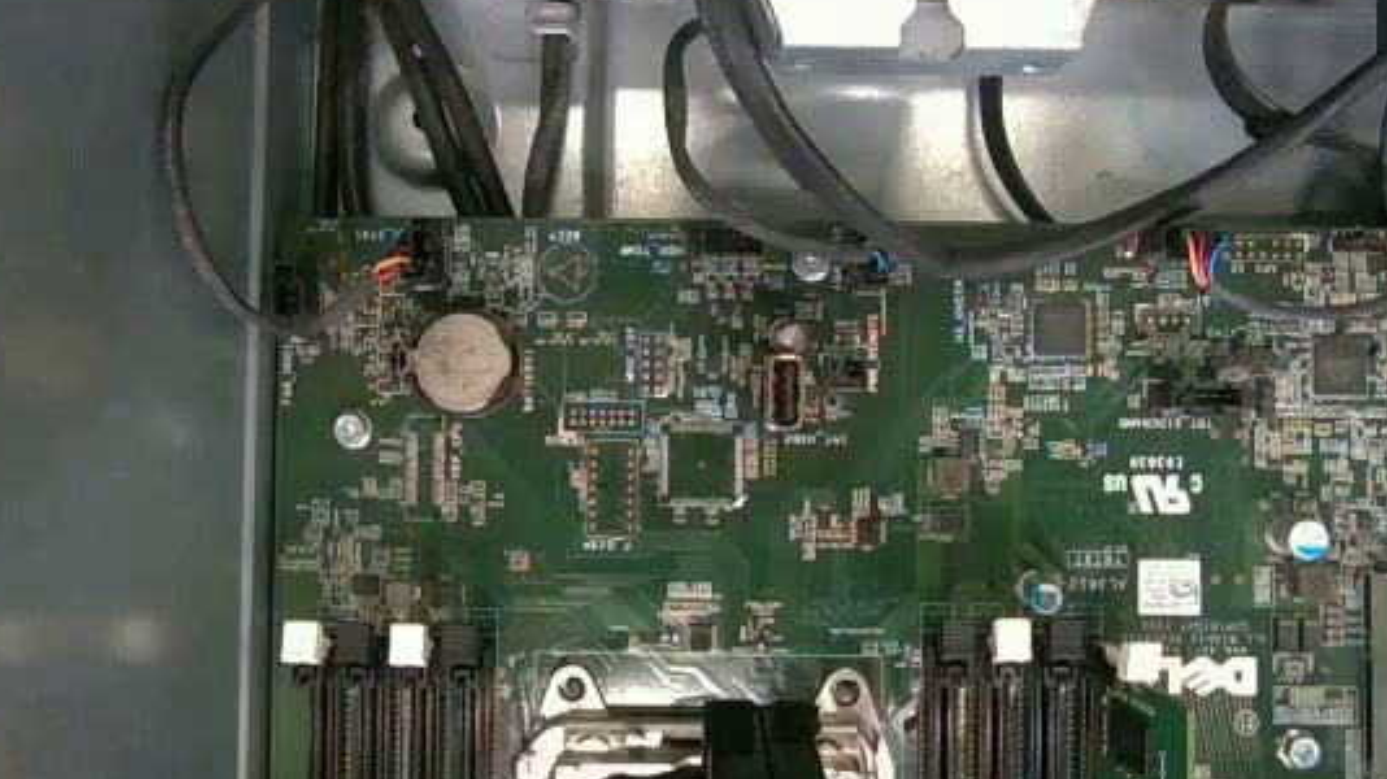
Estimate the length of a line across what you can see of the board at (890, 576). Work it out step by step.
Real size ≈ 22.4 cm
Endpoints: (277, 568), (1365, 583)
Size in pixels = √((1365 - 277)² + (583 - 568)²) = 1088 px
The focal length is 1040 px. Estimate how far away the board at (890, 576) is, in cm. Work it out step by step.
Distance from the camera = focal length · real size / size in pixels = 1040 · 22.4 / 1088 = 21.4 cm
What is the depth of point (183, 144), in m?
0.175
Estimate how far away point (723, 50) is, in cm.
14.8
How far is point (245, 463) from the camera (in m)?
0.205
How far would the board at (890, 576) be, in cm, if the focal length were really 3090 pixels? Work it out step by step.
Distance from the camera = focal length · real size / size in pixels = 3090 · 22.4 / 1088 = 63.6 cm
